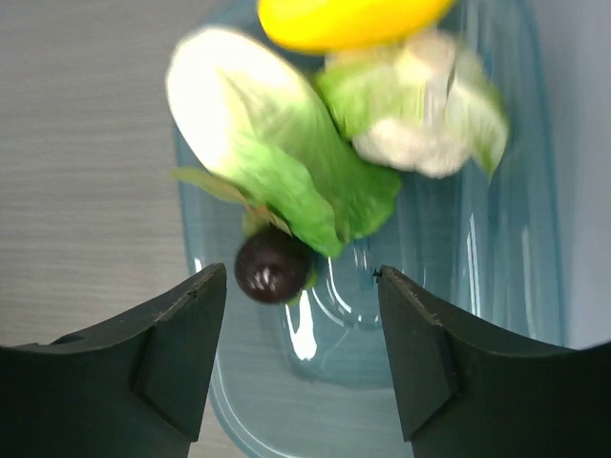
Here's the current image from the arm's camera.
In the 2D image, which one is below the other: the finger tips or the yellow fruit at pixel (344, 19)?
In the 2D image, the finger tips are below the yellow fruit at pixel (344, 19).
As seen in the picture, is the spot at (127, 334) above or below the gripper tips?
The spot at (127, 334) appears below the gripper tips in the picture.
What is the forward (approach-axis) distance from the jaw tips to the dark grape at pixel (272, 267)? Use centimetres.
Around 8.2 centimetres forward.
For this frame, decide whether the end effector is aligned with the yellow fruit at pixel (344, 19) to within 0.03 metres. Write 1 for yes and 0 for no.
0
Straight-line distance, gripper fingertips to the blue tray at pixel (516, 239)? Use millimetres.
About 238 millimetres from the blue tray at pixel (516, 239).
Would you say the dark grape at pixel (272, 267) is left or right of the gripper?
I'm going with left.
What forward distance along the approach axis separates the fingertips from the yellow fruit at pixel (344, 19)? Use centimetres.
15.0 centimetres more.
